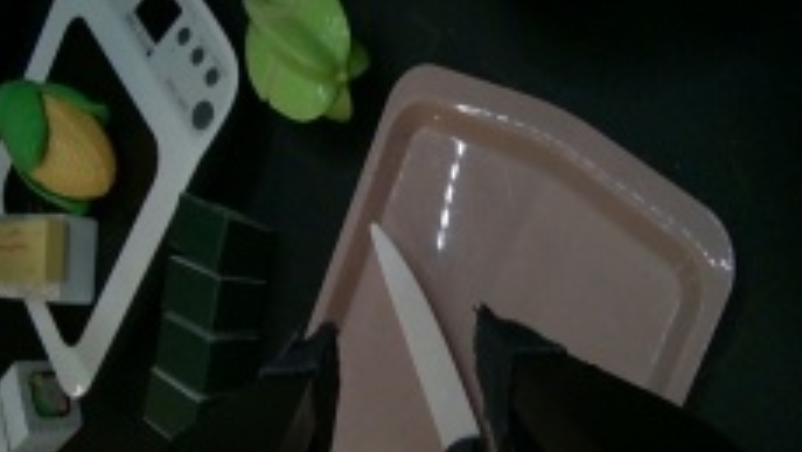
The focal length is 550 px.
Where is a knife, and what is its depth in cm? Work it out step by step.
Position in the image: (453, 418)
Edge pixels: (436, 422), (469, 410)
Apparent size = √((469 − 436)² + (422 − 410)²) = 35 px
Real size ≈ 1.3 cm
Distance = focal length × real size / apparent size = 550 × 1.3 / 35 = 20.4 cm
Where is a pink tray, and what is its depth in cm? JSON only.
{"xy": [502, 197], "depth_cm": 21.4}
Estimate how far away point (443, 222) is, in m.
0.225
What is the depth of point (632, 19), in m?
0.197
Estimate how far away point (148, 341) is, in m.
0.310
